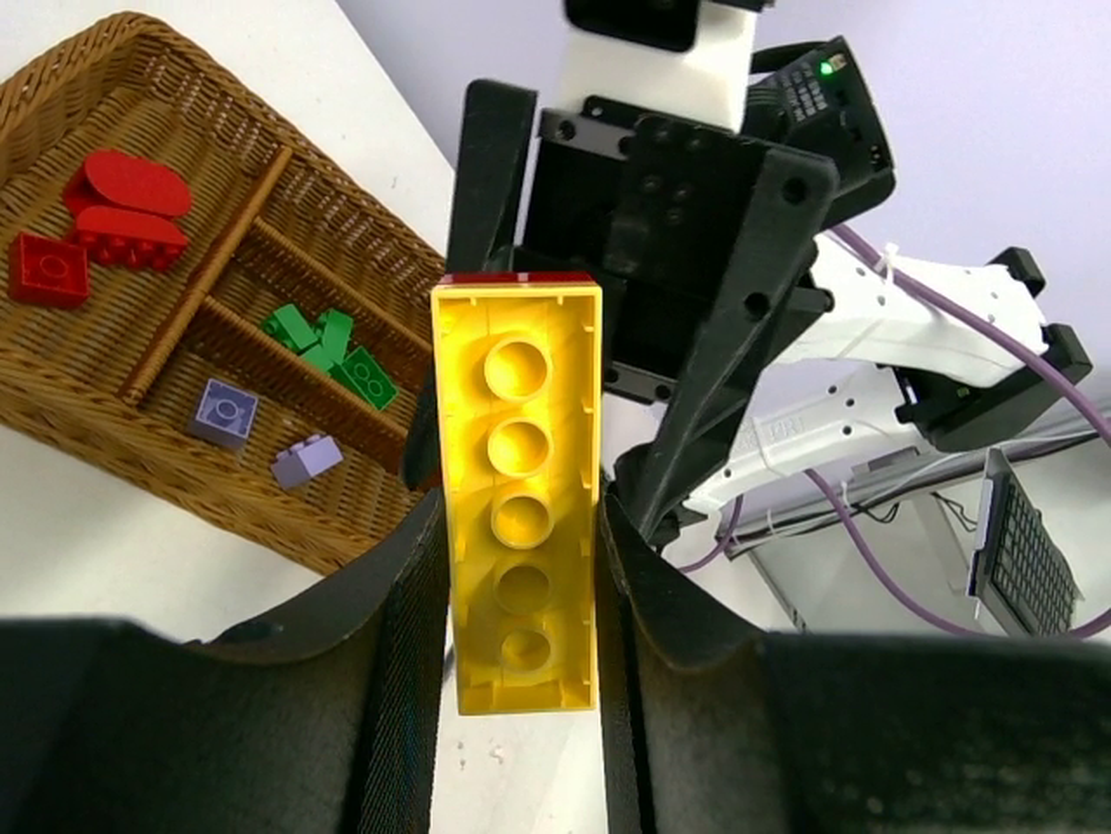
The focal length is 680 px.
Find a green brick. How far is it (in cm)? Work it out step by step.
Location: (287, 325)
Edge pixels: (274, 312), (308, 347)
Apparent span = sqrt((308 - 274)^2 + (347 - 312)^2) = 49 px
True span: about 3.2 cm
Distance = focal length * true span / apparent span = 680 * 3.2 / 49 = 44.4 cm
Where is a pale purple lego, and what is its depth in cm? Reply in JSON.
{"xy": [221, 421], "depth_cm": 41.8}
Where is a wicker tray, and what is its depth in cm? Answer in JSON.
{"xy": [91, 357], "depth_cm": 39.2}
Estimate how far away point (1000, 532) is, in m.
0.69
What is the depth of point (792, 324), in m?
0.33
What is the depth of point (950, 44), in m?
0.63
